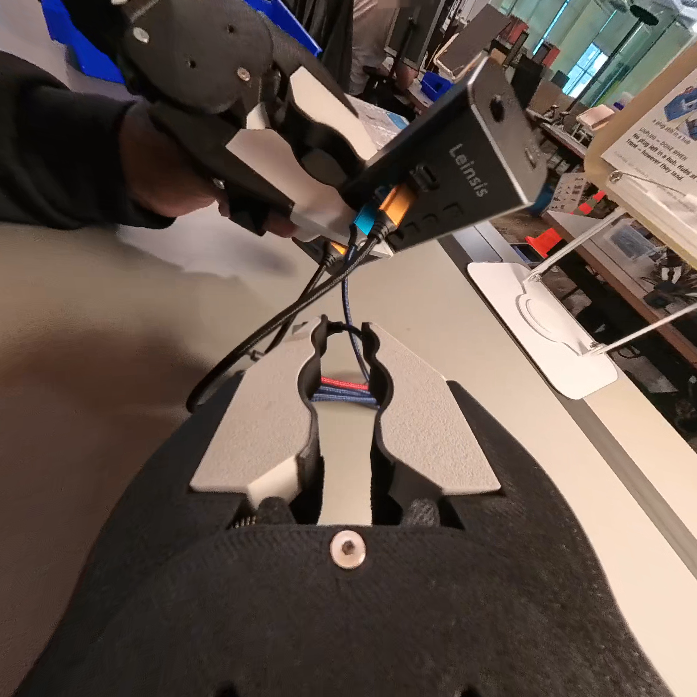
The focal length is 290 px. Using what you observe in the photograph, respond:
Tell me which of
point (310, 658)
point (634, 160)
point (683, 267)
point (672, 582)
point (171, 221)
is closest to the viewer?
point (310, 658)

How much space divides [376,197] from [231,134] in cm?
7.7

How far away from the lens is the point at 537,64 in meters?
2.853

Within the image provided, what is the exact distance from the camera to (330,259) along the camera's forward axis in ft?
0.572

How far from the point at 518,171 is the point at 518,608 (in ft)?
0.425

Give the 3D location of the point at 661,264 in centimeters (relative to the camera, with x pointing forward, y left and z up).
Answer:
(144.5, -154.5, 41.5)

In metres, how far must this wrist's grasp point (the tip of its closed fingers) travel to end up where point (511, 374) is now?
0.261

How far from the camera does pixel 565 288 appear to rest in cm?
281.4

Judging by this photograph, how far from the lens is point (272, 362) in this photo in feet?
0.337

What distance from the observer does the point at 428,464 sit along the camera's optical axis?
2.74 inches

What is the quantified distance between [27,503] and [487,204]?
250 mm

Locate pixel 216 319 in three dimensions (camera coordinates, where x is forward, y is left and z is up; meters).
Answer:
(0.231, 0.104, 0.023)

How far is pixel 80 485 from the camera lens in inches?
5.88

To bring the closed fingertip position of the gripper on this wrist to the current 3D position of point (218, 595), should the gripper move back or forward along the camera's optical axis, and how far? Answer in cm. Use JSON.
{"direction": "back", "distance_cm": 10.9}

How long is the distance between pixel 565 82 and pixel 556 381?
22.425 ft

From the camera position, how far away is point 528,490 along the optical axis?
6.5 cm

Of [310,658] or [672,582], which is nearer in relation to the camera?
[310,658]

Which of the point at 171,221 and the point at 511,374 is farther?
the point at 511,374

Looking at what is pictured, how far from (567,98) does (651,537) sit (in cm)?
596.5

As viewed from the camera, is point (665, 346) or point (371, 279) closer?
point (371, 279)

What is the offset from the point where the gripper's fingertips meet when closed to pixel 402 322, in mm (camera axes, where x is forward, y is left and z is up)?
(158, -59, 14)

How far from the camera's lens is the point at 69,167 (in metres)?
0.191

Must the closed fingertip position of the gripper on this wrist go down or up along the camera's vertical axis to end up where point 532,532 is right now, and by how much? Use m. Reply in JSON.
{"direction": "down", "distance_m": 0.050}

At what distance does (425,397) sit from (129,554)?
0.076 meters

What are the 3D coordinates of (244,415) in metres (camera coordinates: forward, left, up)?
(0.082, 0.029, -0.019)

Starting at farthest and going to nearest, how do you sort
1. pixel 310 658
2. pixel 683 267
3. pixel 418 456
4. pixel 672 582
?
pixel 683 267 > pixel 672 582 > pixel 418 456 > pixel 310 658

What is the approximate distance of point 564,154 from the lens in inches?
155.57
